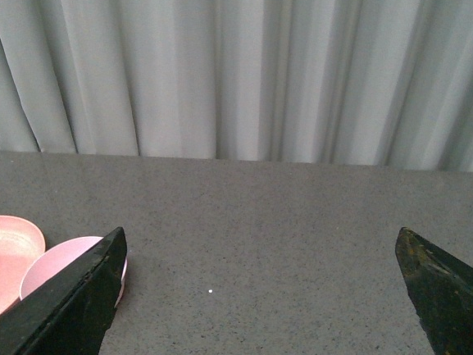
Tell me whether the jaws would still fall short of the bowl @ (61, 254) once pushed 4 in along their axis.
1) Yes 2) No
1)
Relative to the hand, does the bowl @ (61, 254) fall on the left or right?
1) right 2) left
2)
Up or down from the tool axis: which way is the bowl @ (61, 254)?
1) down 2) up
1)
